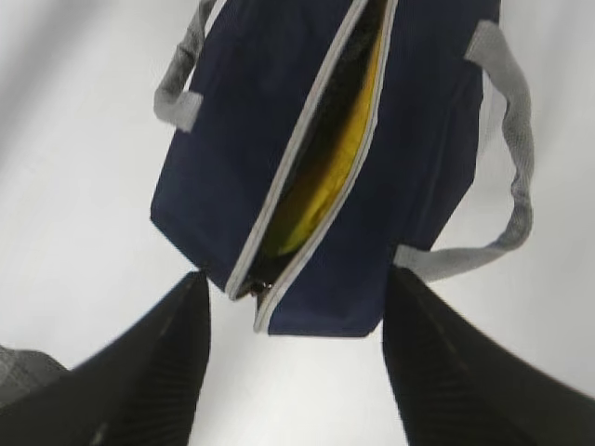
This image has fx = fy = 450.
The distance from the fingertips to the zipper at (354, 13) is 16.4 cm.
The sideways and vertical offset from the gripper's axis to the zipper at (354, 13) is 3.2 cm right and 6.6 cm up.
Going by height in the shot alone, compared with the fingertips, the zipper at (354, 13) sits higher.
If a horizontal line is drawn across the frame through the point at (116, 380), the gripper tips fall above it.
